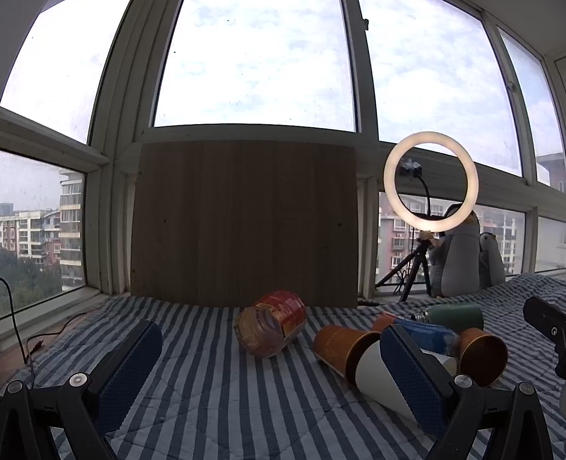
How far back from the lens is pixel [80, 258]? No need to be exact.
0.55 metres
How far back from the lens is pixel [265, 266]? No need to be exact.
0.60 metres
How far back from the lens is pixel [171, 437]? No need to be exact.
0.17 metres
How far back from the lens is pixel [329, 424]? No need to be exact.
0.20 metres
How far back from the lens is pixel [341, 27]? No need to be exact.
0.70 metres
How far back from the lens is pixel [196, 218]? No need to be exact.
0.60 metres
